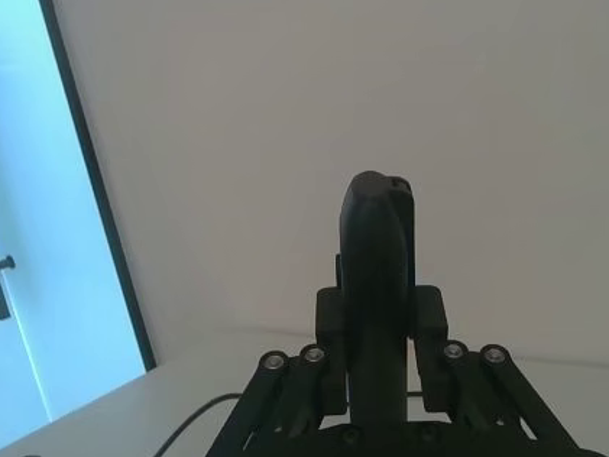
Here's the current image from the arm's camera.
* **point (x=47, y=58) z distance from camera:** 125.5 centimeters
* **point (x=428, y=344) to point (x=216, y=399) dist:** 59.9 centimeters
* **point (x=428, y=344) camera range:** 15.6 centimeters
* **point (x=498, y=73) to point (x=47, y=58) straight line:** 103.7 centimeters
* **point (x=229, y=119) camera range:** 88.9 centimeters
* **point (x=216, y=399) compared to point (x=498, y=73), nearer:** point (x=498, y=73)
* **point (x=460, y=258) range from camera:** 68.2 centimeters
